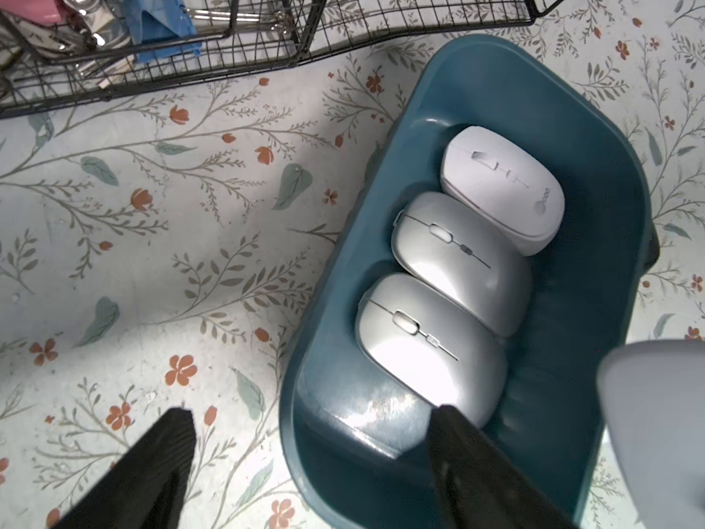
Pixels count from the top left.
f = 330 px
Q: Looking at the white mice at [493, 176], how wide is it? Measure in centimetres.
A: Approx. 5.5 cm
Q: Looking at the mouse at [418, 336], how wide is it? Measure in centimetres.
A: Approx. 5.6 cm
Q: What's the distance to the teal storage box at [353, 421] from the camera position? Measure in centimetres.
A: Approx. 20.1 cm
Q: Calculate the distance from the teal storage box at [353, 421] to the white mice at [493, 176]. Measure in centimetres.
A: Approx. 17.3 cm
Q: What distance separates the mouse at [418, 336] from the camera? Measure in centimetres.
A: Approx. 19.3 cm
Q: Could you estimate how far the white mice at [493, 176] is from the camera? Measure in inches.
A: Approx. 8.5 in
